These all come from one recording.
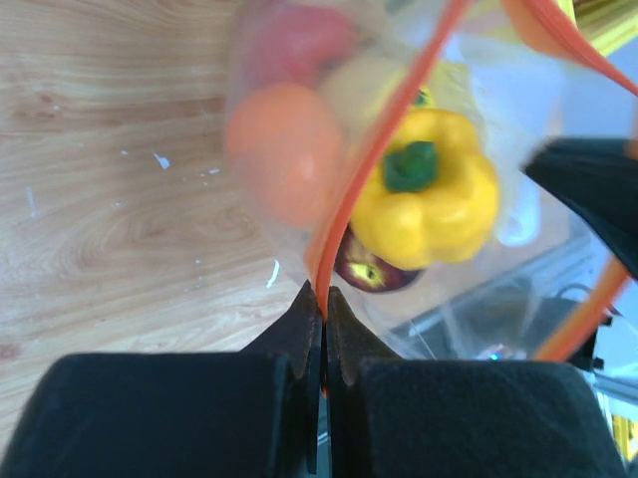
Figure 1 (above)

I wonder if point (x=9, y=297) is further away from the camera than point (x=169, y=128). Nope
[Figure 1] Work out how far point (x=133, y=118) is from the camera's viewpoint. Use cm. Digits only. 30
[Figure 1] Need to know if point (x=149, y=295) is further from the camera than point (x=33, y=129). Yep
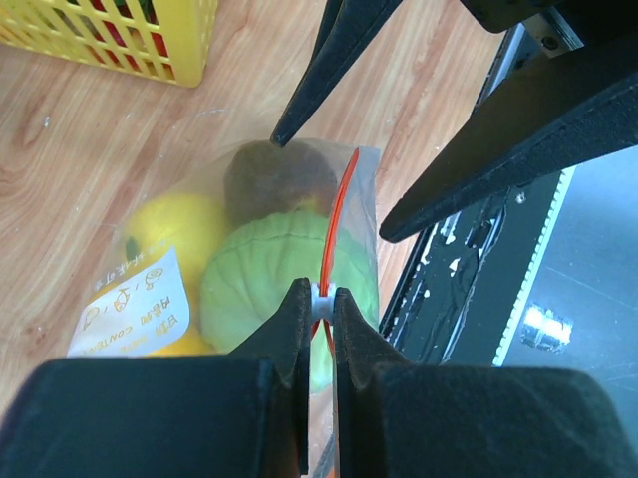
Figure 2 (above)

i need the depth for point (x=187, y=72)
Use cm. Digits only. 32
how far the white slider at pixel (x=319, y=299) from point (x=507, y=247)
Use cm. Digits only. 35
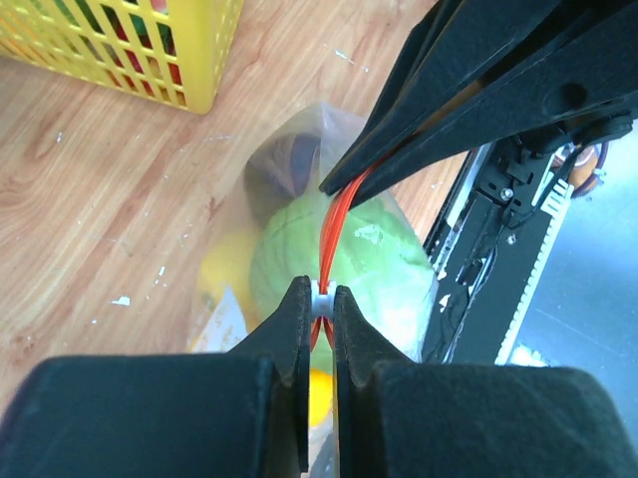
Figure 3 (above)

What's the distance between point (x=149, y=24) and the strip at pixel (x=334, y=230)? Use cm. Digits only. 18
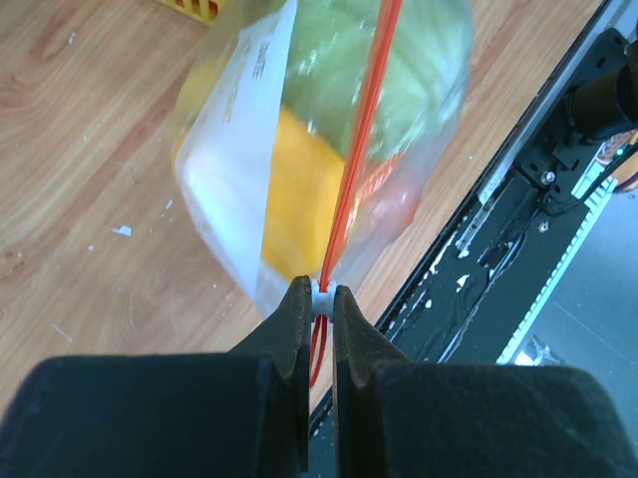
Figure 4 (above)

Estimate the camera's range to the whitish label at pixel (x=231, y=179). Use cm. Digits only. 15
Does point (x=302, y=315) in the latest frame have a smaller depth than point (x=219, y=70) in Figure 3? Yep
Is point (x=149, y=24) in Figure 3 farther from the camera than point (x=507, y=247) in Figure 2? Nope
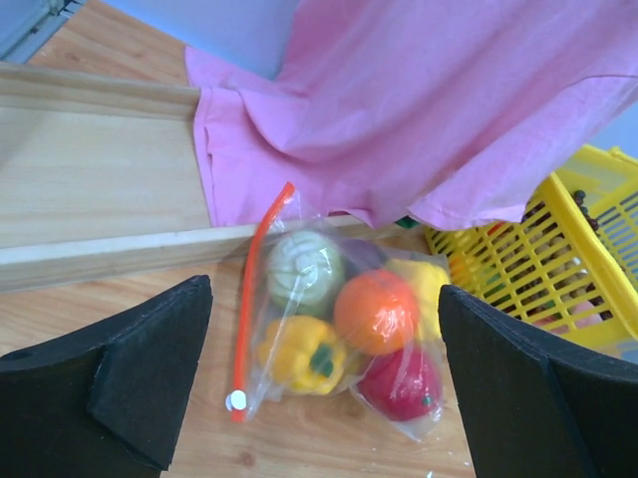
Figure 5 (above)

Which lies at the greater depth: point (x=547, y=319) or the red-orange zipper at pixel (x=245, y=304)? point (x=547, y=319)
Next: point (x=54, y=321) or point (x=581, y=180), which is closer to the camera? point (x=54, y=321)
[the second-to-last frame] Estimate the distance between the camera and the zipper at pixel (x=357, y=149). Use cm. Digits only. 13
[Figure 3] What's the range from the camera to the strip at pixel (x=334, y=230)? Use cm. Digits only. 14
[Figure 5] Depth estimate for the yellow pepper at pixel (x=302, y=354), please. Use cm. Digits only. 35
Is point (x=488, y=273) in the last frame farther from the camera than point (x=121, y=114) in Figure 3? Yep
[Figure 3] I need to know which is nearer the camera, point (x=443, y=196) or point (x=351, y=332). point (x=351, y=332)
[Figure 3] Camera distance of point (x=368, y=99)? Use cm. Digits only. 42
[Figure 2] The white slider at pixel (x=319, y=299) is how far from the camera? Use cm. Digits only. 13
